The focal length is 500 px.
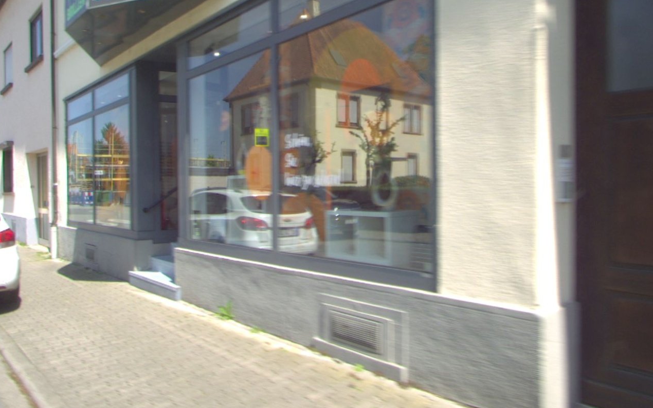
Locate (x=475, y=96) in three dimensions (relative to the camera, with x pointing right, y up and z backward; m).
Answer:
(0.93, 0.65, -3.20)

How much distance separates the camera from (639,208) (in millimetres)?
2935

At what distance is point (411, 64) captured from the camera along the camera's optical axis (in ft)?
14.8

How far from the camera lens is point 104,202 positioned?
439 inches

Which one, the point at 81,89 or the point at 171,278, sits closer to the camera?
the point at 171,278

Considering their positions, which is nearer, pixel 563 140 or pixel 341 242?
pixel 563 140

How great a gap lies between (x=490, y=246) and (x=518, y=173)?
0.47 m

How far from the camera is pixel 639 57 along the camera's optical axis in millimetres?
3770

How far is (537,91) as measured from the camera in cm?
292

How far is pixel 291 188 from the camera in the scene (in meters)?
4.65

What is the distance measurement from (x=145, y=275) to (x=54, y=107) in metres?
5.95

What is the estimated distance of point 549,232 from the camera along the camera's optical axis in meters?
2.91

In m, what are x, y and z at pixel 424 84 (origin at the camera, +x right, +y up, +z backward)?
(0.84, 1.00, -4.40)

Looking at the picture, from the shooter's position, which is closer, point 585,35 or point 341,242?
point 585,35

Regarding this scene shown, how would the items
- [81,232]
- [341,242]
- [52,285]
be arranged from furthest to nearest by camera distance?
[81,232] > [52,285] > [341,242]

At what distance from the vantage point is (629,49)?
12.1 feet

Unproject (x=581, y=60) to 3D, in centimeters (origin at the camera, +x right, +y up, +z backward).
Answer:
(151, 82, -306)

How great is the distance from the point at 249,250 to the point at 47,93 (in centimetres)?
879

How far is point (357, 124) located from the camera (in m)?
4.56

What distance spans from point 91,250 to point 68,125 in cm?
305

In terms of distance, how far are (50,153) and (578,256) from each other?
11.6 meters

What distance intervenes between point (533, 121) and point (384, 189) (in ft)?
5.36

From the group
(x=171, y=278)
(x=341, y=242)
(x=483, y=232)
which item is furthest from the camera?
(x=171, y=278)
